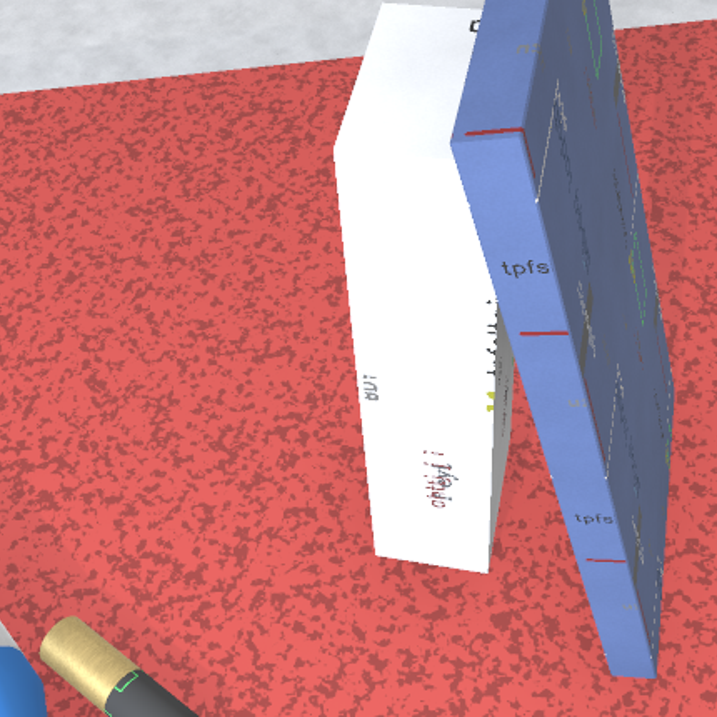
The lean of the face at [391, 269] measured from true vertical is 0°.
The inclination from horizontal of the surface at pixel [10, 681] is 48°.
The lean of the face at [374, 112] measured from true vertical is 90°.
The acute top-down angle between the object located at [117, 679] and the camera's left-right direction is 38°.
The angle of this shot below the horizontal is 51°.
